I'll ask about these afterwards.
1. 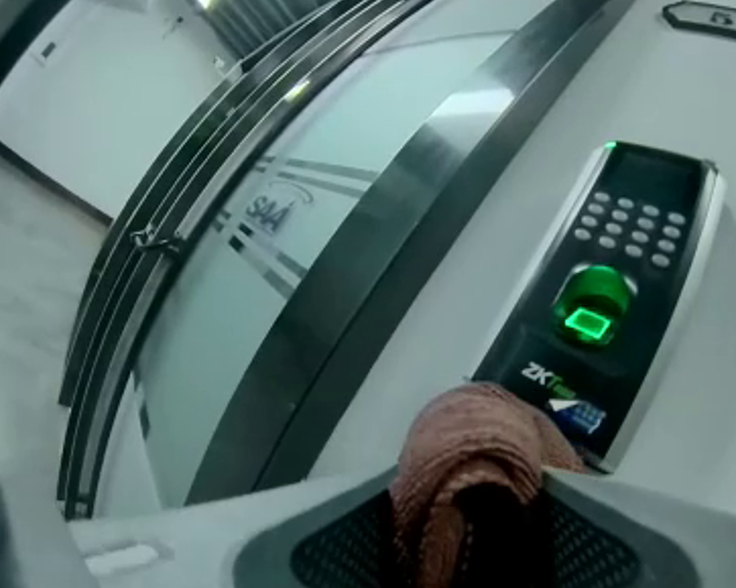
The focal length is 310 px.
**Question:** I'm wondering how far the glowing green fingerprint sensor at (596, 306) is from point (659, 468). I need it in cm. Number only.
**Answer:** 9

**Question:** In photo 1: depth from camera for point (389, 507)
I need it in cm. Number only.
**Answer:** 9

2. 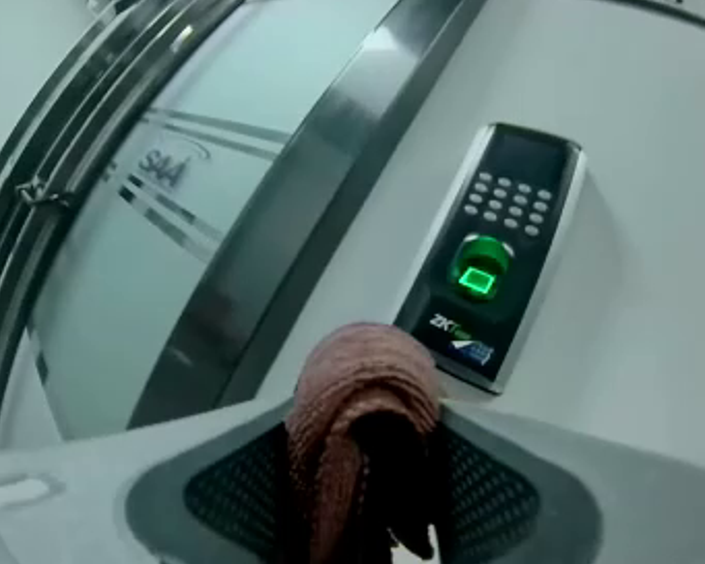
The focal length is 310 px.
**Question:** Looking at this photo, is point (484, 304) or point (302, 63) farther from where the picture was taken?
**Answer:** point (302, 63)

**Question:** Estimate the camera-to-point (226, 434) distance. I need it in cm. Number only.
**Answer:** 7

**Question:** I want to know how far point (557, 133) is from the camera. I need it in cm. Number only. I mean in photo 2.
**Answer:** 22

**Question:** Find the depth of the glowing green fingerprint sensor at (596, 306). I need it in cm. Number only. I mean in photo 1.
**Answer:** 11

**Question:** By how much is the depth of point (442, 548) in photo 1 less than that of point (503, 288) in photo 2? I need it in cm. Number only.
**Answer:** 10

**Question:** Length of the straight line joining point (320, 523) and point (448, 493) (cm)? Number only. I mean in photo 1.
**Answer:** 4

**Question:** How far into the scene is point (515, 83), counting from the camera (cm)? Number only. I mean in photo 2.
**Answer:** 24

